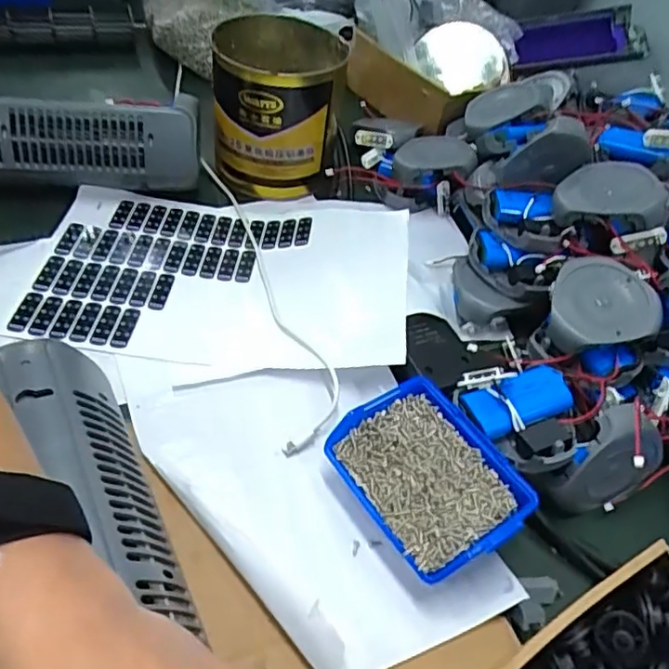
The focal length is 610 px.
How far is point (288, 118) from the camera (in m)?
0.52
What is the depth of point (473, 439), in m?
0.35
